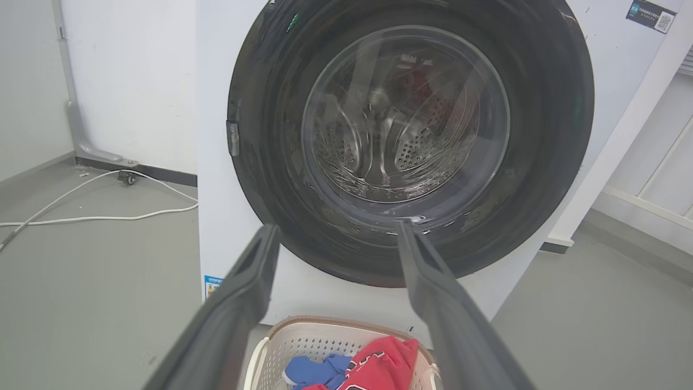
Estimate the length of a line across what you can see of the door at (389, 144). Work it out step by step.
Real size ≈ 48.9 cm
Edges: (228, 144), (587, 144)
Size in the image = 587 - 228 = 359 px
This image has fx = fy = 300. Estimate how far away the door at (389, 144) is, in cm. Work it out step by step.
Depth = focal length * real size / size in the image = 300 * 48.9 / 359 = 40.9 cm
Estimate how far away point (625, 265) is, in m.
1.31
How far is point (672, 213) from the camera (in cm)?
136.7
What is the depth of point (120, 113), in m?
1.02
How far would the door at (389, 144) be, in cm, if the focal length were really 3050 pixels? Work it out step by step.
Depth = focal length * real size / size in the image = 3050 * 48.9 / 359 = 415.4 cm
